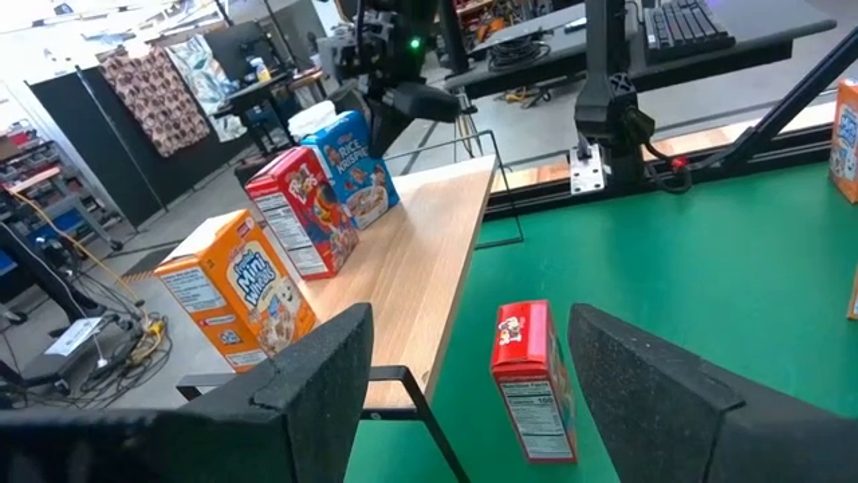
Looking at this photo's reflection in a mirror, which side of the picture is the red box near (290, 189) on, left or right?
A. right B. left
A.

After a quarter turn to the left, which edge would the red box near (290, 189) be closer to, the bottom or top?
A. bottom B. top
A.

